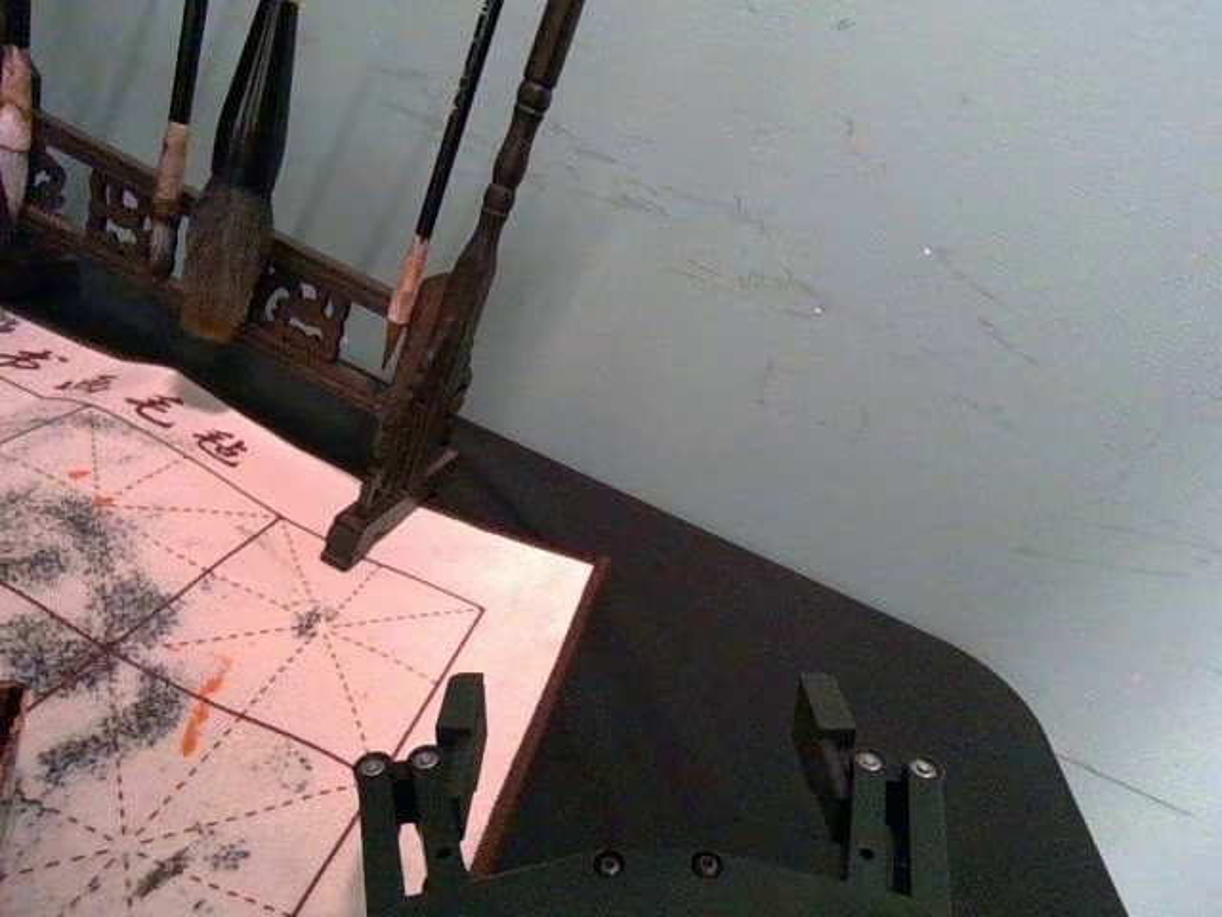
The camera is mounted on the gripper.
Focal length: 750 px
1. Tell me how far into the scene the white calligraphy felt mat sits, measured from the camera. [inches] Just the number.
9.9
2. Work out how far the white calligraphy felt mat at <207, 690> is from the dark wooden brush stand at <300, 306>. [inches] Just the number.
6.9
